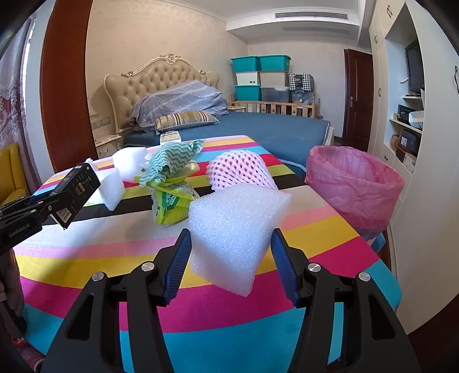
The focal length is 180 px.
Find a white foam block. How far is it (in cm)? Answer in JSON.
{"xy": [233, 222], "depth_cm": 11.0}
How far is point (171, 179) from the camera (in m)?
0.197
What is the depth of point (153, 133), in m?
1.463
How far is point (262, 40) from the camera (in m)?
3.106
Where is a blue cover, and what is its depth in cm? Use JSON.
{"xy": [289, 137], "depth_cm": 105.0}
